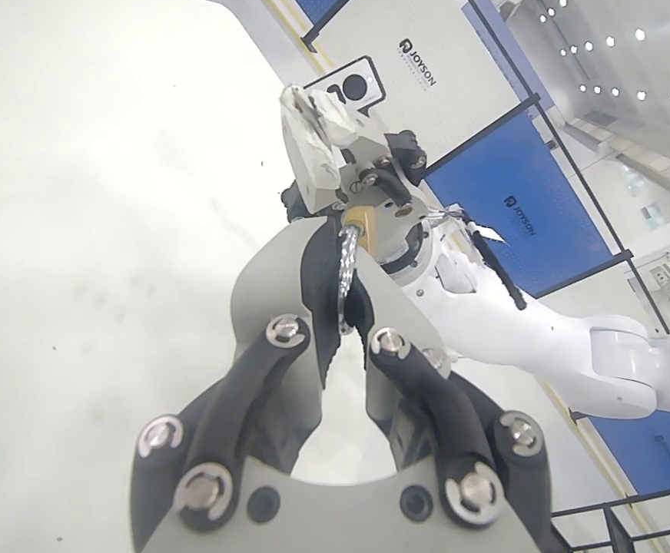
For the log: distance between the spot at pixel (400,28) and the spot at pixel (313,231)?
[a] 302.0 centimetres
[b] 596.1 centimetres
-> [a] 302.0 centimetres
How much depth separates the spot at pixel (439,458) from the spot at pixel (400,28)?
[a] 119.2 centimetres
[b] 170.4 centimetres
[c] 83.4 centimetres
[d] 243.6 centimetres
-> [d] 243.6 centimetres
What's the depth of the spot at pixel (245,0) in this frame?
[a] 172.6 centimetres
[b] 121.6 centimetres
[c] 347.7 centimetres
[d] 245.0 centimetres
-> [d] 245.0 centimetres
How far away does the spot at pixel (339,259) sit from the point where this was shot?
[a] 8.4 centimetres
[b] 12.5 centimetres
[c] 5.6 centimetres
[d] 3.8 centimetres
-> [b] 12.5 centimetres
